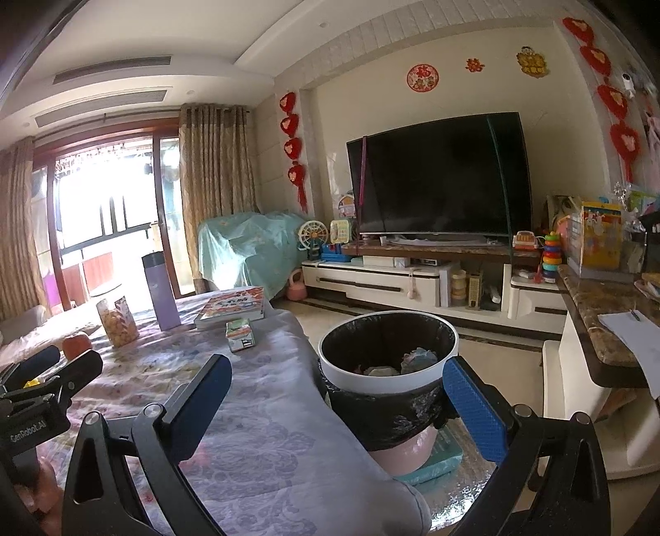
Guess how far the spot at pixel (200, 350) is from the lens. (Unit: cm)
That's 41.4 cm.

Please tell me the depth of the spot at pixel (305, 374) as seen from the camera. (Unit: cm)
Around 32.2 cm.

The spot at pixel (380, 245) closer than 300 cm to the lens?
Yes.

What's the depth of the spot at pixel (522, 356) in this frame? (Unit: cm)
It's roughly 89.3 cm from the lens.

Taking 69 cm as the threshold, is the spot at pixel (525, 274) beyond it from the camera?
Yes.

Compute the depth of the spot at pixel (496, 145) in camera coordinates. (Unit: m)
Looks like 0.973 m.

